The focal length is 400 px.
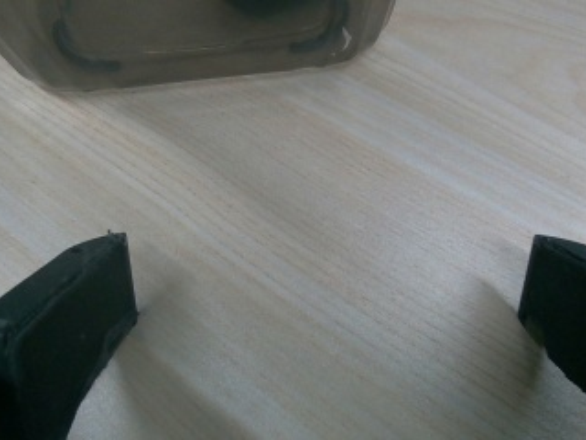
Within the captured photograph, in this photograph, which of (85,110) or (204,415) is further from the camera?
(85,110)

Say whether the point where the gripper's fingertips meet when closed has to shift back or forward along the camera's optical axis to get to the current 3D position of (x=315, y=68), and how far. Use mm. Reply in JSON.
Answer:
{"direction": "forward", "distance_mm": 23}

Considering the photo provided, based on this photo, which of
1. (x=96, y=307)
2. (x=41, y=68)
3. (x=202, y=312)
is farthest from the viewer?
(x=41, y=68)

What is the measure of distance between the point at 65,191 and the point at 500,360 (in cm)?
12.4

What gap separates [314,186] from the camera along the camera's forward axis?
0.376 ft

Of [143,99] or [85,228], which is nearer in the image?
[85,228]

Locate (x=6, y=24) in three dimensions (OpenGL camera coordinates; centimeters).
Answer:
(-8.0, 5.4, -10.9)

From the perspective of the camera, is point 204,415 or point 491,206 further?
point 491,206

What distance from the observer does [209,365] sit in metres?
0.093

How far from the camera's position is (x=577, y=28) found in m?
0.145

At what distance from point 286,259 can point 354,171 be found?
34 millimetres

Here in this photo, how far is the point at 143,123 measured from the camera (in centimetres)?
12.5

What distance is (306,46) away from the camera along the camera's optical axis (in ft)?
0.448

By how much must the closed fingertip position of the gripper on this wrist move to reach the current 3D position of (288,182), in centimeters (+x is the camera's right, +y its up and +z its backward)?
(-0.9, 1.7, -0.3)

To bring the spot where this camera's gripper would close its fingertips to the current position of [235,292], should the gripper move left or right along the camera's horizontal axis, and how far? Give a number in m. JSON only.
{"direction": "left", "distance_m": 0.023}

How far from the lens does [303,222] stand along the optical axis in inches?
4.31

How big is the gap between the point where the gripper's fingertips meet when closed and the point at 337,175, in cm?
2.1

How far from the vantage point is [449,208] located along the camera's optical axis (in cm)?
11.2

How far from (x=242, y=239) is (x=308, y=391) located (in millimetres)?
41

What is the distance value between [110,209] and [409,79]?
0.103m

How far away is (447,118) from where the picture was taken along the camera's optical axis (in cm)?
12.6

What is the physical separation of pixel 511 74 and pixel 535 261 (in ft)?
0.276

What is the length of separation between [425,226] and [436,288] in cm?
1.8

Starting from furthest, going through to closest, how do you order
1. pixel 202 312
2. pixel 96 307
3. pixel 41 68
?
1. pixel 41 68
2. pixel 202 312
3. pixel 96 307

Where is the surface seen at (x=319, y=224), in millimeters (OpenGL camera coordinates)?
(7, -1, -109)

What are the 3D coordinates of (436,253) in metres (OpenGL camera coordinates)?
(0.038, -0.009, -0.106)

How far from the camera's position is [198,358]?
0.308 feet
